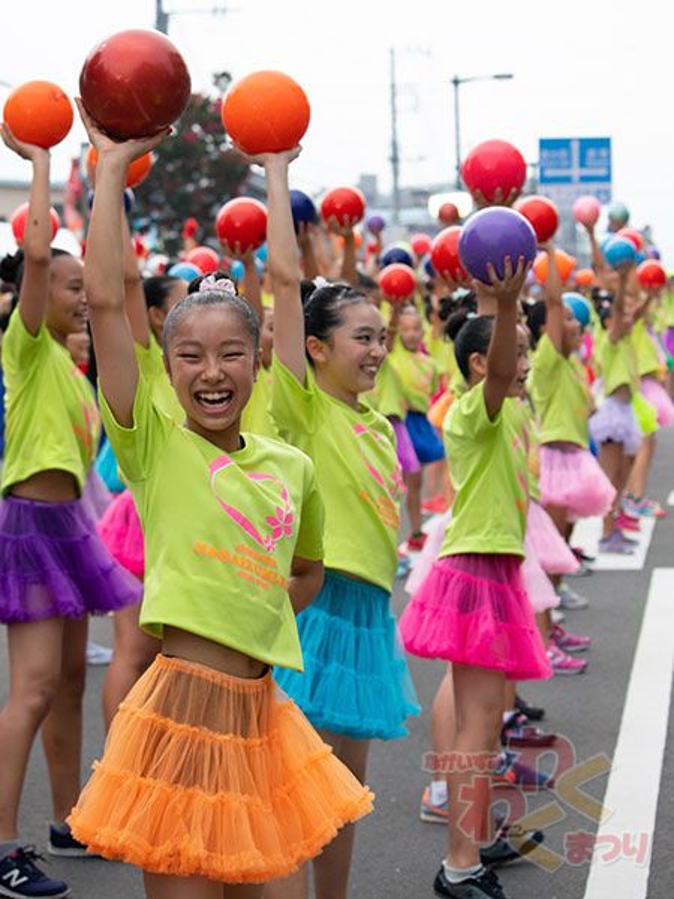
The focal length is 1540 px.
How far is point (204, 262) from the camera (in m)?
7.64
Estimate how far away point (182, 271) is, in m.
7.21
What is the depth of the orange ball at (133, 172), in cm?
562.9
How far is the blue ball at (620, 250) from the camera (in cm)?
1118.8
